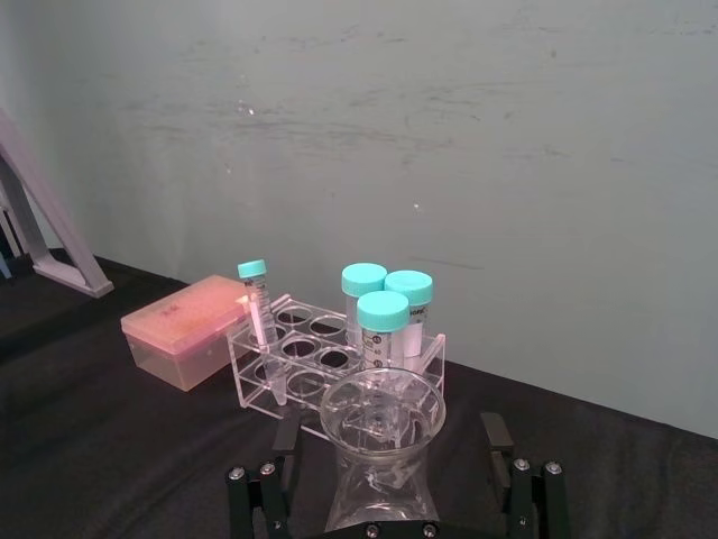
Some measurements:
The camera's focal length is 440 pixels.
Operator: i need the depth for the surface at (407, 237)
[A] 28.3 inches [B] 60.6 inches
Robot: A
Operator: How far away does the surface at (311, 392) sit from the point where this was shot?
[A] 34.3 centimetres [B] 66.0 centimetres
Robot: A
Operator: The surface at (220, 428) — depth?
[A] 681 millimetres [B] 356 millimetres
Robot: B
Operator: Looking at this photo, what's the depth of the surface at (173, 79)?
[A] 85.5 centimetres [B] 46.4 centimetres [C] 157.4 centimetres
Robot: A
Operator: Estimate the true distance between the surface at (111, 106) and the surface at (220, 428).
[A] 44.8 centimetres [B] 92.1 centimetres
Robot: B
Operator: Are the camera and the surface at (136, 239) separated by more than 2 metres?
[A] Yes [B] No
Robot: B
